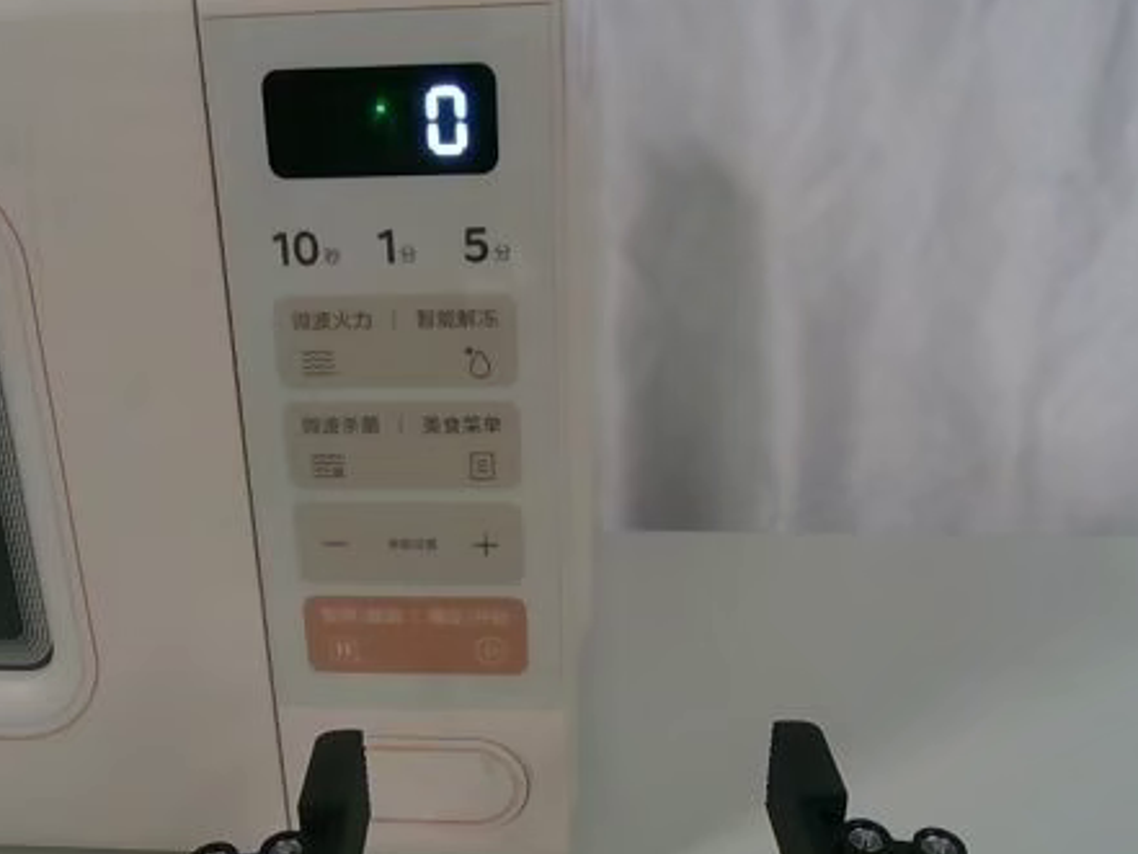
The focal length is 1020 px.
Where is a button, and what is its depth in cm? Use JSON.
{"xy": [439, 785], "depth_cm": 28.4}
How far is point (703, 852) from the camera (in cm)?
31.2
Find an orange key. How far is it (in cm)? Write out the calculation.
Position in the image: (419, 633)
Edges: (305, 635), (527, 635)
Apparent size = 527 − 305 = 222 px
Real size ≈ 5.9 cm
Distance = focal length × real size / apparent size = 1020 × 5.9 / 222 = 27.1 cm
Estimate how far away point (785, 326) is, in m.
0.567
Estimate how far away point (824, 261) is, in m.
0.554
